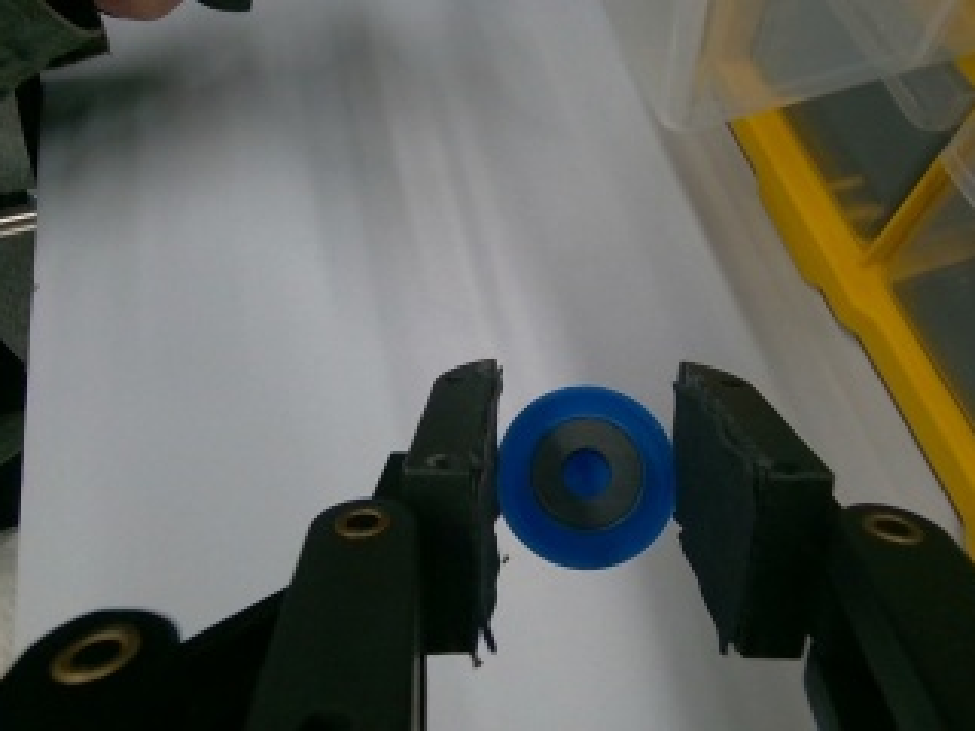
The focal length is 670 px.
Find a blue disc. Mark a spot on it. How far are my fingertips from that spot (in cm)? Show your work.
Where the fingertips would meet: pixel (572, 404), depth ~ 11.2 cm
Blue disc: pixel (586, 452), depth ~ 8.8 cm
Forward = object depth - fingertip depth = 8.8 - 11.2 = -2.4 cm
Right of the fingertips ~ 0.0 cm
Down from the fingertips ~ 0.5 cm
Distance = sqrt(forward**2 + right**2 + down**2) = sqrt((-2.4)**2 + 0.0**2 + 0.5**2) = 2.5 cm
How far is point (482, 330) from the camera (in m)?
0.280
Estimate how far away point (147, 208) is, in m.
0.312
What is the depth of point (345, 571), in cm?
6.0
